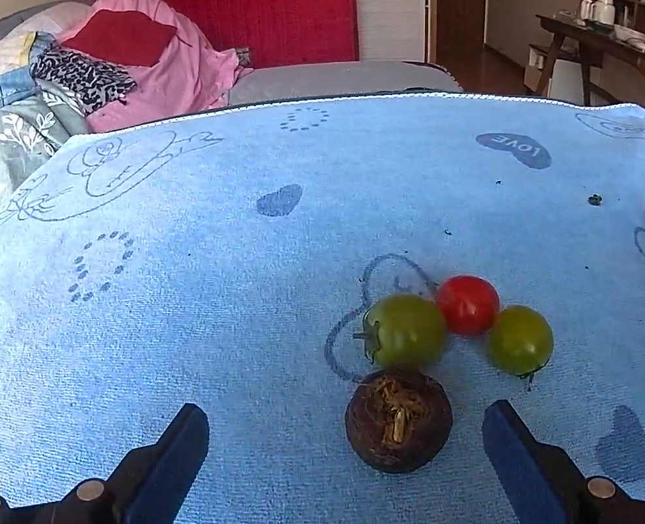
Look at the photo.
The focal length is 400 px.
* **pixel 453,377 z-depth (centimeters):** 16
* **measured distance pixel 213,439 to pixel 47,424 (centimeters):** 9
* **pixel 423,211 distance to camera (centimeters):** 25
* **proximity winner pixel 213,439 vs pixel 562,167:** pixel 213,439
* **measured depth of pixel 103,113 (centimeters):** 94
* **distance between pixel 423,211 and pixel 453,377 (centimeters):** 12
